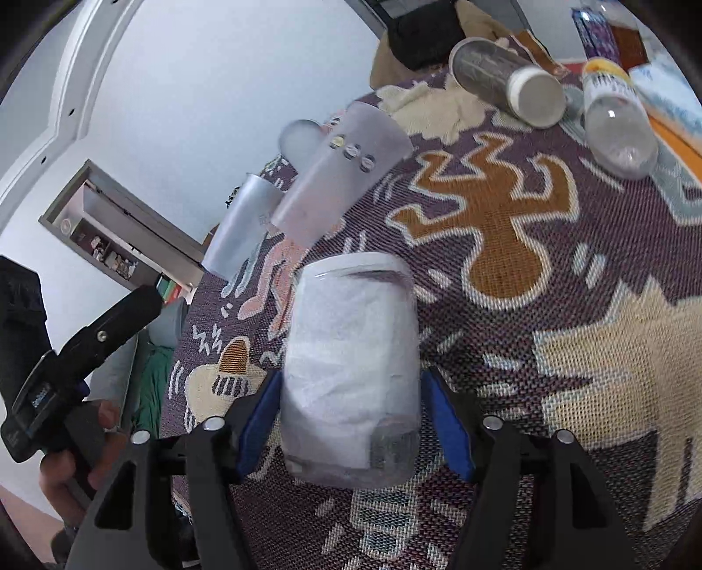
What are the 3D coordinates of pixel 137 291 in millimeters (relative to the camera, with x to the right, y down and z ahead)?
(-109, -5, 106)

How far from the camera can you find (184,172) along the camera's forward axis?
1.85 m

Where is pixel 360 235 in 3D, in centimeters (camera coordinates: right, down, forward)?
(0.9, -6.0, 24.5)

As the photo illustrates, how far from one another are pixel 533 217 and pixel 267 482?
274 mm

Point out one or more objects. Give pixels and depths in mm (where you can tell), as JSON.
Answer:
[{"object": "patterned tablecloth", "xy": [571, 307], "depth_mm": 107}, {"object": "paper-lined clear cup", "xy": [351, 373]}]

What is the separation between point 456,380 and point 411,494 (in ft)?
0.22

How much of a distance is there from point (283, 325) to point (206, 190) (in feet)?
7.96

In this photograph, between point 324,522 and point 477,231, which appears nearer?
point 324,522

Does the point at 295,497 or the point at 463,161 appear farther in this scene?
the point at 463,161

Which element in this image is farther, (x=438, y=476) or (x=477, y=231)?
(x=477, y=231)

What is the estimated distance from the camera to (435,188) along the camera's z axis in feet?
0.71

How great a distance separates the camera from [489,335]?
0.433ft

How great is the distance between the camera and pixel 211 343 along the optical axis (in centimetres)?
33.0

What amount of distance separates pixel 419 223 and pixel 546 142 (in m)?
0.15

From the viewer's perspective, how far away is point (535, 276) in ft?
0.42

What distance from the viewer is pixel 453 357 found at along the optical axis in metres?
0.14

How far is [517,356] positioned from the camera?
0.12 meters

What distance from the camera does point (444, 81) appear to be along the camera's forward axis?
29.4 cm
